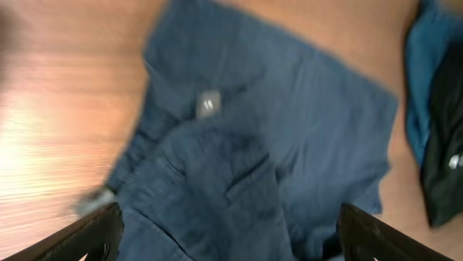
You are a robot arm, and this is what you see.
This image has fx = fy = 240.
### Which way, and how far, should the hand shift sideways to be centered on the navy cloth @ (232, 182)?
0.1 cm to the right

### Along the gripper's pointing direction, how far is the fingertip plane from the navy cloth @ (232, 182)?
13.1 cm

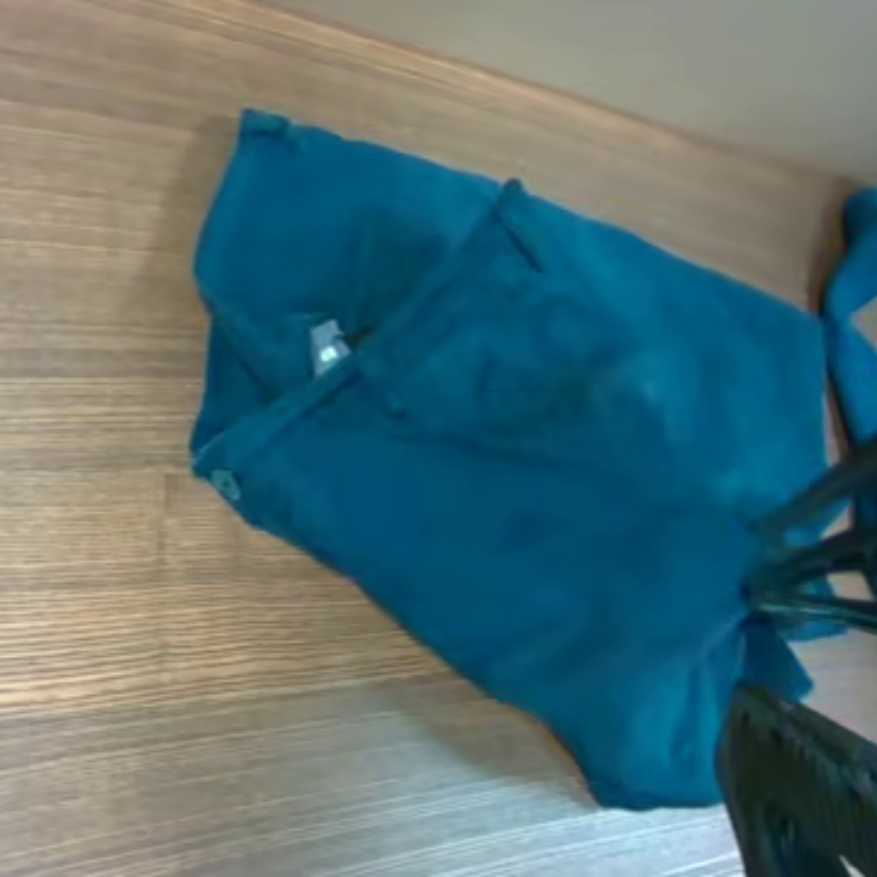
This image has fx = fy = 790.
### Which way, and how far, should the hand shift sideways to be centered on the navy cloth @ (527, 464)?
9.9 cm to the right

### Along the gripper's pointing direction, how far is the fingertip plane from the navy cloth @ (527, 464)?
30.8 cm

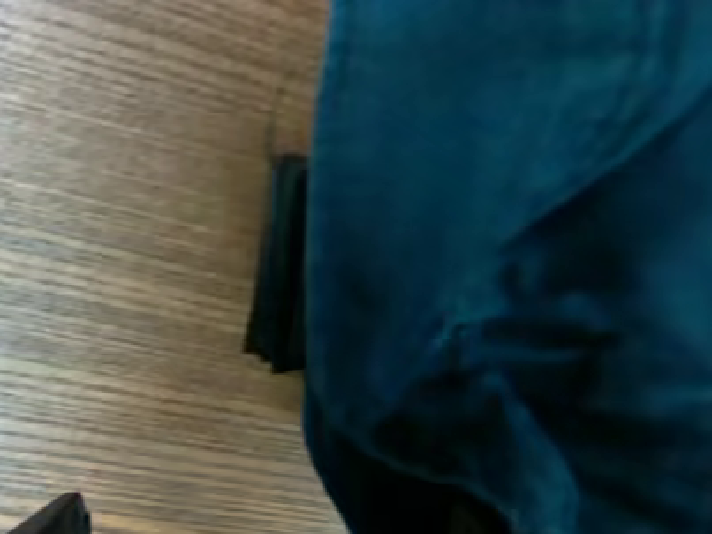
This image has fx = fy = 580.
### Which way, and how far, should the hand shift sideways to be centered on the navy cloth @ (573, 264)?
6.1 cm to the right

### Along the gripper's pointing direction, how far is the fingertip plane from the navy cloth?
3.8 cm

